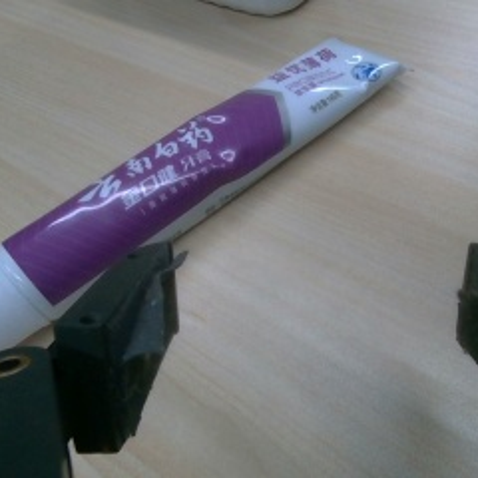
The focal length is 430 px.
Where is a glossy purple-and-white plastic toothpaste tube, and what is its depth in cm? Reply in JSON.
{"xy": [12, 293], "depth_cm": 12.9}
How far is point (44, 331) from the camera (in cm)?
14.1
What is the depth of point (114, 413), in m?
0.067
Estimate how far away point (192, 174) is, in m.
0.151
